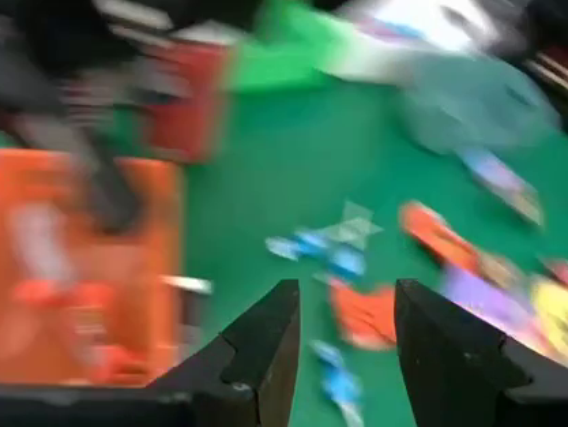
Find the distance between the surface at (x=444, y=220) and the camera. [centimetres] Round it. Write numbers in words. Forty-three centimetres
How far into the scene is the surface at (x=431, y=293), counting from the camera (centimetres)? Round it. Write numbers in words. Nine centimetres
Compute the norm of the vector from the surface at (x=431, y=293) to the surface at (x=444, y=220). [centimetres] Round it. Write numbers in words. Thirty-five centimetres
Give the depth of the surface at (x=132, y=49) relative to the camera. [centimetres] Round it. Write numbers in words. Nineteen centimetres
What's the depth to the surface at (x=225, y=198) (centimetres)? Round it. Write numbers in words. Thirty-seven centimetres
Please tell me the depth of the surface at (x=433, y=168) as seen from the camera. [centimetres] Round it. Write numbers in words. Forty-seven centimetres
Work out how far the surface at (x=132, y=49) is from the surface at (x=435, y=135). [centimetres] Round it. Write numbers in words. Thirty-five centimetres
